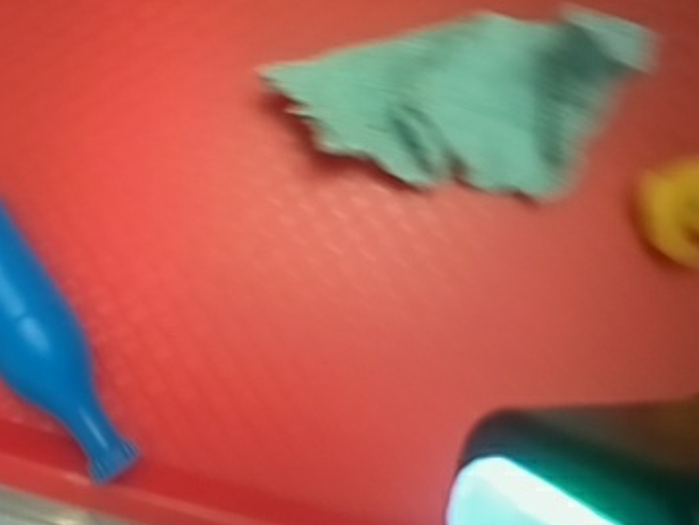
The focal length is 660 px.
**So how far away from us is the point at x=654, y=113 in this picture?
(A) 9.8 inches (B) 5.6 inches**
A

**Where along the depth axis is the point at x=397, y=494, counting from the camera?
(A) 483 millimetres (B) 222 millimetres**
B

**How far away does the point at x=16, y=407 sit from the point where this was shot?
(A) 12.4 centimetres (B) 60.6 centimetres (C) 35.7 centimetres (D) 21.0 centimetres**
D

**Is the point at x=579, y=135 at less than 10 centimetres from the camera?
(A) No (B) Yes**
A

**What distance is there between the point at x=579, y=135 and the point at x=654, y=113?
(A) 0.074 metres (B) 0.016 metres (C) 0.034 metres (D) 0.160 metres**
C

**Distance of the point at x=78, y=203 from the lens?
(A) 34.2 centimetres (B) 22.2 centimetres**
B

